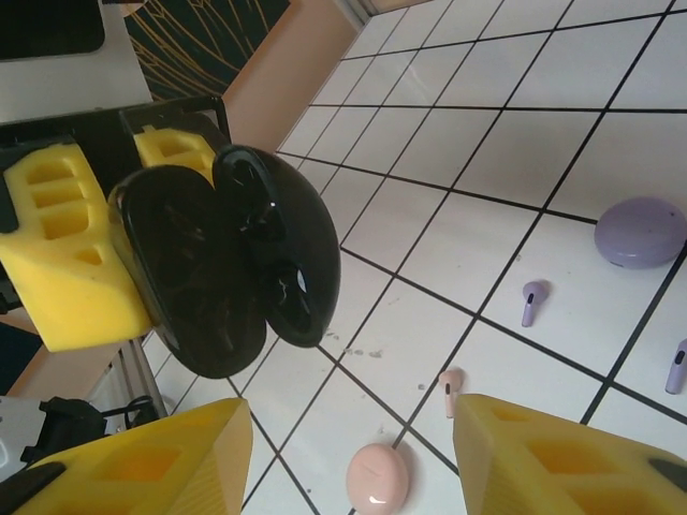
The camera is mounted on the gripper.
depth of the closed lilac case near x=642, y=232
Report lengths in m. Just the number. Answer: 0.261
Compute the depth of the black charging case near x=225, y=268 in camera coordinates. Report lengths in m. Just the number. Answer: 0.093
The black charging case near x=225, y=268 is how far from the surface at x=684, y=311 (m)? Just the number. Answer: 0.270
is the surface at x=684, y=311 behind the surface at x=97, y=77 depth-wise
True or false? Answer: true
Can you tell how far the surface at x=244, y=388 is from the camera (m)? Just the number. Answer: 0.473
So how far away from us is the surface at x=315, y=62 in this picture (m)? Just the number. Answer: 0.790
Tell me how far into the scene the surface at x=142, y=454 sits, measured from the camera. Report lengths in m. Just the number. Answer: 0.071
